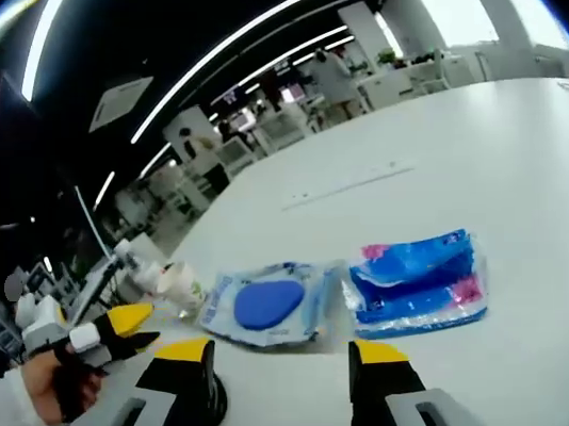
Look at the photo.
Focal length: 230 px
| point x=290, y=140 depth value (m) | 2.6 |
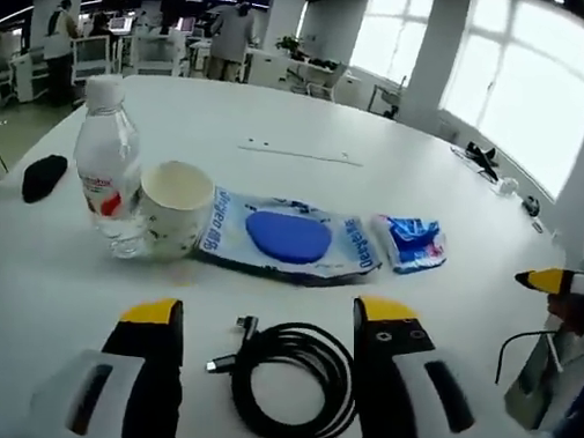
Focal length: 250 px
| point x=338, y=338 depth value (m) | 0.2 |
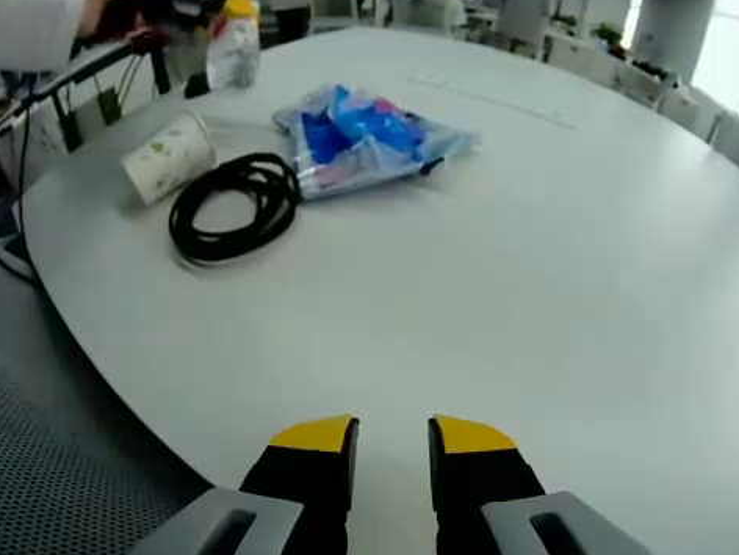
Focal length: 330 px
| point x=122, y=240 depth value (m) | 0.2 |
